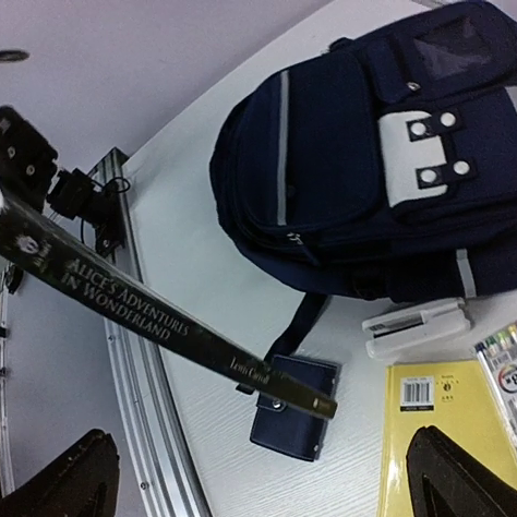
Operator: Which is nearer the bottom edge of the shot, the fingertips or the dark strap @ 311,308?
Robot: the fingertips
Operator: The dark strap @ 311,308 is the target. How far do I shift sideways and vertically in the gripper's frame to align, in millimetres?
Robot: 50 right, then 146 down
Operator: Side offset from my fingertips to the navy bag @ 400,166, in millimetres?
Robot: 131 right
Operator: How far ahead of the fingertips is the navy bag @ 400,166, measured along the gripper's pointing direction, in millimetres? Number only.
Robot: 291
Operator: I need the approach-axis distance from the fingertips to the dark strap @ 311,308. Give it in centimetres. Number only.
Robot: 29.3
